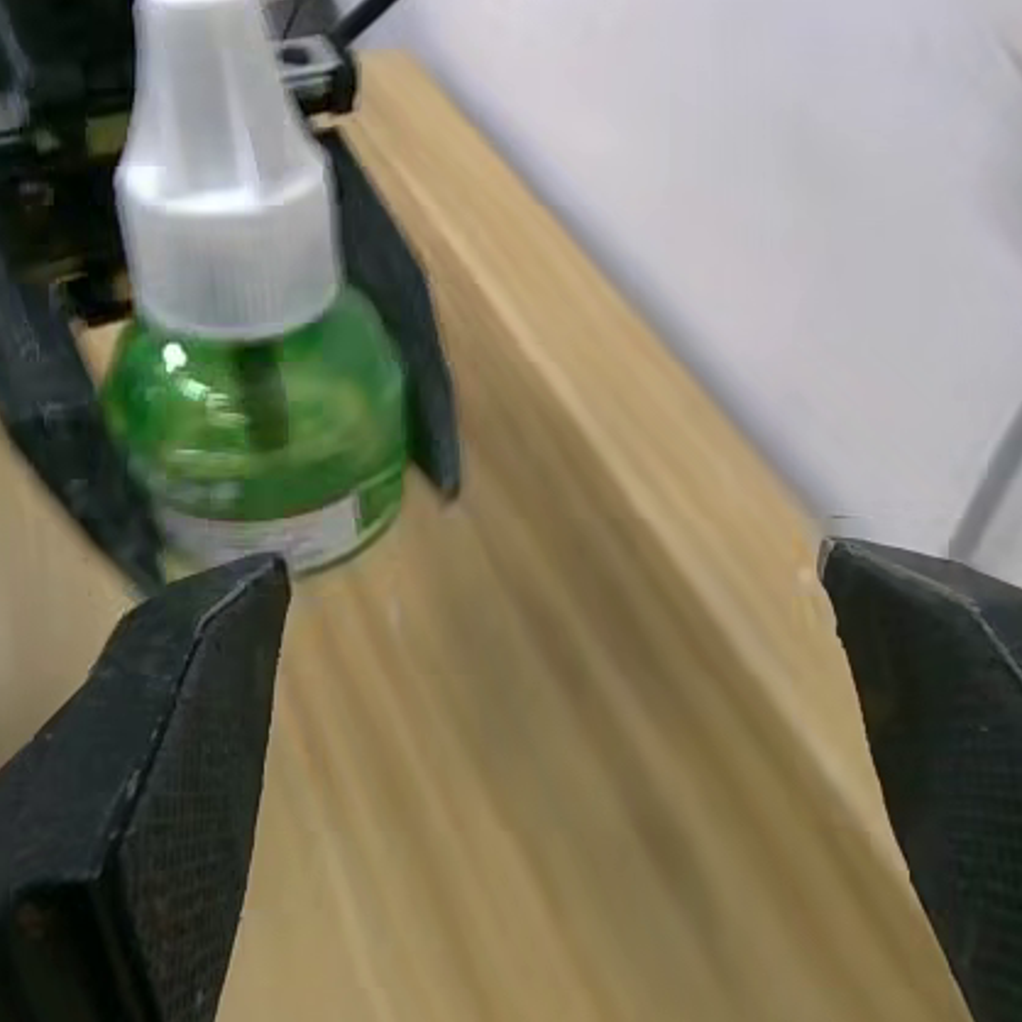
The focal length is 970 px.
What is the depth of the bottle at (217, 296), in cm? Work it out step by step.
Real span ≈ 6.9 cm
Edges: (137, 77), (317, 568)
Apparent span = √((317 − 137)² + (568 − 77)²) = 523 px
Depth = focal length × real span ÷ apparent span = 970 × 6.9 ÷ 523 = 12.8 cm
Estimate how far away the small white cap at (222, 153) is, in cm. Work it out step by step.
Real span ≈ 2.4 cm
Edges: (118, 168), (314, 140)
Apparent span = √((314 − 118)² + (168 − 140)²) = 198 px
Depth = focal length × real span ÷ apparent span = 970 × 2.4 ÷ 198 = 11.8 cm
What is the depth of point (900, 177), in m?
0.29
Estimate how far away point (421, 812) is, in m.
0.28
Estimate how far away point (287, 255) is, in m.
0.12
